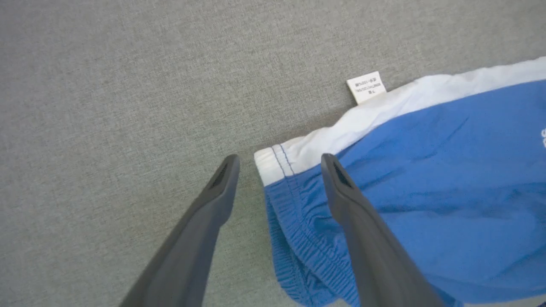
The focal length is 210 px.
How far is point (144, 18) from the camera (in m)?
0.145
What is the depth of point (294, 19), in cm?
14.7
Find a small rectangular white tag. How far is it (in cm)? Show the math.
Location: (367, 87)
Edge pixels: (352, 92), (381, 79)
Size in pixels = √((381 − 352)² + (92 − 79)²) = 32 px
True size ≈ 2.4 cm
Depth = focal length × true size ÷ size in pixels = 210 × 2.4 ÷ 32 = 15.8 cm
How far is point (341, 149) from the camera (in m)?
0.142
